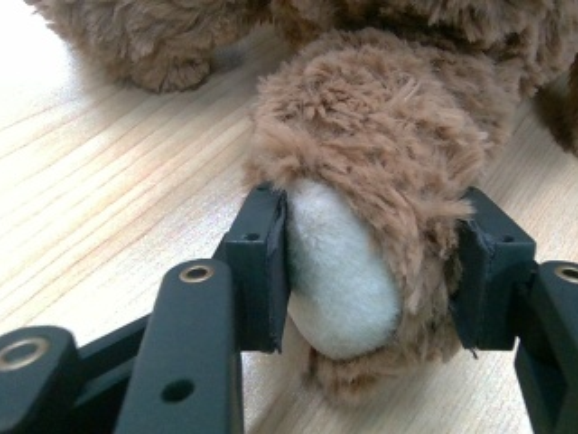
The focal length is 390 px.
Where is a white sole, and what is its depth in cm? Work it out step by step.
Position in the image: (342, 272)
Edge pixels: (341, 199), (345, 358)
Apparent span = √((345 - 341)² + (358 - 199)²) = 159 px
Real span ≈ 3.6 cm
Distance = focal length × real span / apparent span = 390 × 3.6 / 159 = 8.8 cm
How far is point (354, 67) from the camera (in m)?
0.09
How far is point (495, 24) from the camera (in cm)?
11.0
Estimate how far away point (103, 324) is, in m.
0.11
